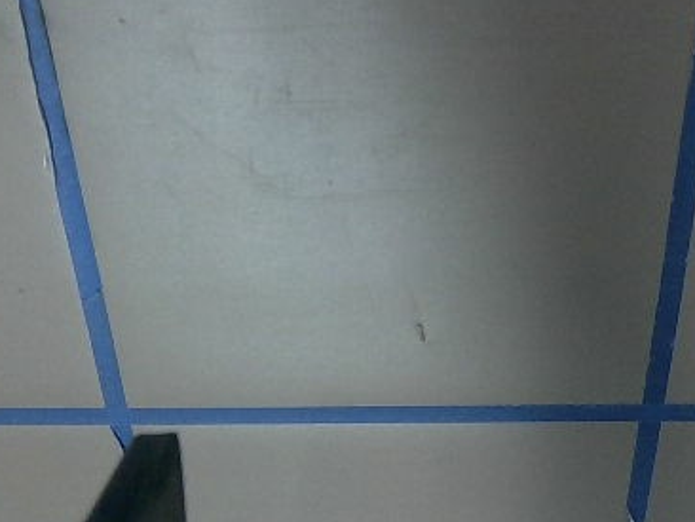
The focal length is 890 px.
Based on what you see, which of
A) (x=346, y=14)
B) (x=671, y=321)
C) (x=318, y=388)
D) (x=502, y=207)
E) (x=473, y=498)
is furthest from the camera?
(x=473, y=498)

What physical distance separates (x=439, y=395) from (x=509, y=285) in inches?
2.52

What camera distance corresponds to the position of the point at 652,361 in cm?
37.7

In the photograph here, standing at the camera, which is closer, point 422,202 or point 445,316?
point 422,202

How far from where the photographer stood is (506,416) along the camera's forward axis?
39.7cm

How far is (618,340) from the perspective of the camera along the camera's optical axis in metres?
0.373

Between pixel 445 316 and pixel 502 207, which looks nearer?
pixel 502 207

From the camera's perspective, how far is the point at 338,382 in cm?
39.3

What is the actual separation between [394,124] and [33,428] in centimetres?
22.3

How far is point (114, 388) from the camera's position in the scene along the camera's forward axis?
40.1 cm

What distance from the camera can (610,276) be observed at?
357 mm

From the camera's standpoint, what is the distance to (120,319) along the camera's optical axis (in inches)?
15.06

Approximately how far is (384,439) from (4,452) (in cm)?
17.8

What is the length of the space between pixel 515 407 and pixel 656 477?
3.11 inches

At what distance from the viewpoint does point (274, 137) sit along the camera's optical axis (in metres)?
0.335

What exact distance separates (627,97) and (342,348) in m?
0.156

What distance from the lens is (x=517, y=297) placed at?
0.364 meters

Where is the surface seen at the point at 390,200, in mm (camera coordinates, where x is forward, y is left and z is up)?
(345, -17, 24)

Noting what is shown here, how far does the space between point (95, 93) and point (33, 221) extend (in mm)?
63

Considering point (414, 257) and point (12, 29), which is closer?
point (12, 29)

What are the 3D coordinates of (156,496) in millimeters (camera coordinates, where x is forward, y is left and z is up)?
(129, 27, -34)

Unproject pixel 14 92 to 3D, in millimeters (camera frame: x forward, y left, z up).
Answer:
(333, 123, 63)

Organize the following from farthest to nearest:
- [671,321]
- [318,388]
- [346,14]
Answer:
[318,388] > [671,321] > [346,14]
